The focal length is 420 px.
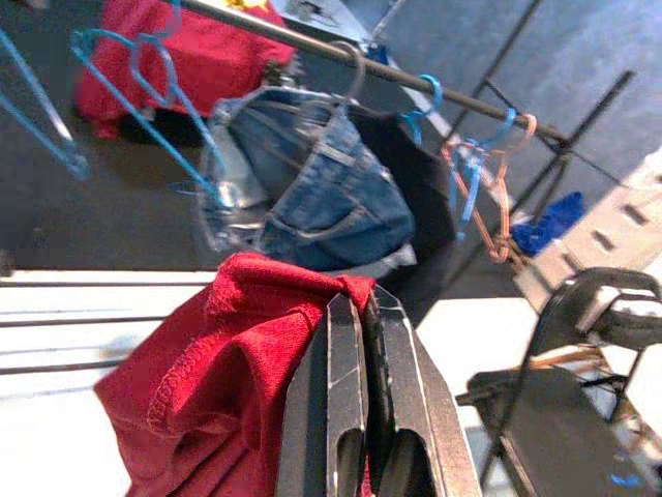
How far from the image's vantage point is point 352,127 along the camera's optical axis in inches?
22.74

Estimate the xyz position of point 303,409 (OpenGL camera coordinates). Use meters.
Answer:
(-0.005, -0.027, -0.070)

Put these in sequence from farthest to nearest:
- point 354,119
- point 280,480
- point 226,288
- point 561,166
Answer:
point 561,166, point 354,119, point 226,288, point 280,480

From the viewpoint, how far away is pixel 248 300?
112mm

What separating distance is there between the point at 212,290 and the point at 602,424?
48.24 inches

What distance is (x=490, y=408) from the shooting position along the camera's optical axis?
906 mm

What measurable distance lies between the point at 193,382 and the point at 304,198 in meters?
0.489

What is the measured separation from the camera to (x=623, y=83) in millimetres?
720

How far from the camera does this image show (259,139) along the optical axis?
0.642 metres

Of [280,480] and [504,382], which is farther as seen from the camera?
[504,382]

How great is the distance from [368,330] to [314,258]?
0.588 metres

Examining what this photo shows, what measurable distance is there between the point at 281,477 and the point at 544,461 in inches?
40.19

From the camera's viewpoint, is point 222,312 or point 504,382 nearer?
point 222,312

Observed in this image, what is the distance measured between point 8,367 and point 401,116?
952 millimetres

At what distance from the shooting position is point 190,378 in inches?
4.42

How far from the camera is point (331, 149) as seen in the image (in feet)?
1.850

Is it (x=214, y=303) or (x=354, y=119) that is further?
(x=354, y=119)

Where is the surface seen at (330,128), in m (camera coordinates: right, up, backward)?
(-0.008, 0.157, -0.563)

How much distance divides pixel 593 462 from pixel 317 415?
113.1 cm

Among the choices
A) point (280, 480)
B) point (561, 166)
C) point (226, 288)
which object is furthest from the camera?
point (561, 166)

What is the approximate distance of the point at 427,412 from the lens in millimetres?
69

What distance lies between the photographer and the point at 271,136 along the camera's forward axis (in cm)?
63.4

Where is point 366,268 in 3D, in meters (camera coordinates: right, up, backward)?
(0.048, -0.034, -0.660)
